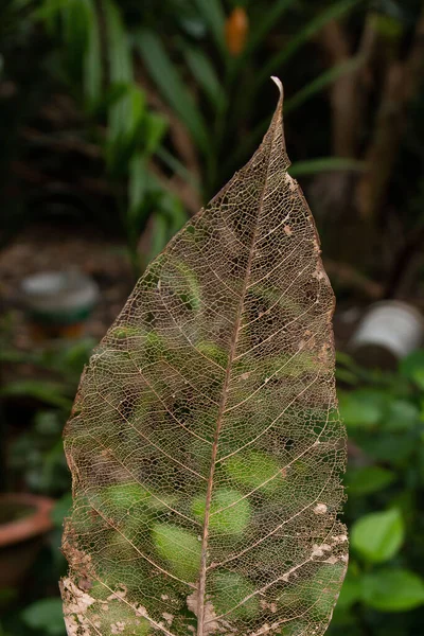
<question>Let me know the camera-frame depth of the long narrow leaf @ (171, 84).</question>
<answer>around 219.6 centimeters</answer>
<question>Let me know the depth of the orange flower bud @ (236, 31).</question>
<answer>around 216.3 centimeters</answer>
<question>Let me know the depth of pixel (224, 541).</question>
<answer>around 97.1 centimeters</answer>
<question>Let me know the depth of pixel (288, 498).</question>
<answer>around 97.0 centimeters</answer>
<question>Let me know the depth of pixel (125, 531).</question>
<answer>around 97.1 centimeters</answer>
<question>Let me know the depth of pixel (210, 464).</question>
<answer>around 96.4 centimeters</answer>
